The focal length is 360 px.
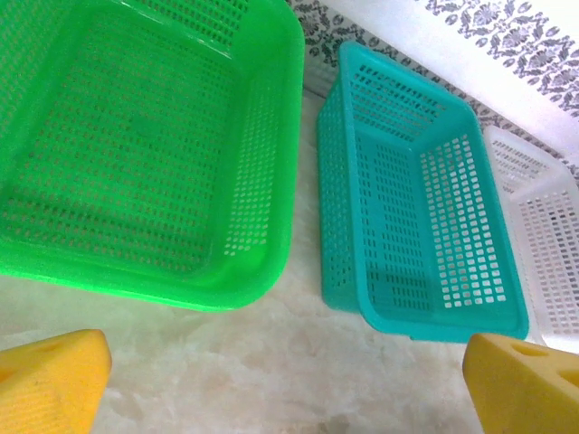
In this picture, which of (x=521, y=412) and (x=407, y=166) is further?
(x=407, y=166)

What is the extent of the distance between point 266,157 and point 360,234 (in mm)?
119

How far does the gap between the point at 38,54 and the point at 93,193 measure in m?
0.14

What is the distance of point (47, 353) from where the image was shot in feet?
0.25

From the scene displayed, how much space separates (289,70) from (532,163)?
0.51 metres

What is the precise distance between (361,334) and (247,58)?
1.214 feet

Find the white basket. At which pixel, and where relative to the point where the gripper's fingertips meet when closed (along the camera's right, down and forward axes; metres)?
(543, 226), offset (0.481, -0.022, 0.559)

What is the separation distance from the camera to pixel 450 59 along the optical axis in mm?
497

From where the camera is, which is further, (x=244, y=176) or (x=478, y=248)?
(x=478, y=248)

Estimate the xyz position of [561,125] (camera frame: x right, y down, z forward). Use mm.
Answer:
(467, -159, 591)

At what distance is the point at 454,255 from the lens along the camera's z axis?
0.50 meters

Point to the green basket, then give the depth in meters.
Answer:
(137, 180), 0.350 meters

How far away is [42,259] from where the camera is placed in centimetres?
21.2

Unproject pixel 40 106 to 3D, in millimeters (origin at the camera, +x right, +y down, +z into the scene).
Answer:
(-224, -105, 325)

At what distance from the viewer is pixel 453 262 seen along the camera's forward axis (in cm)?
49.8

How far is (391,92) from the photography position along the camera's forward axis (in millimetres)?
503

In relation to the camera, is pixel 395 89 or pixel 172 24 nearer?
pixel 172 24

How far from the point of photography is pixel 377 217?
19.79 inches

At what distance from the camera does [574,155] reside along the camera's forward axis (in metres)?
0.66
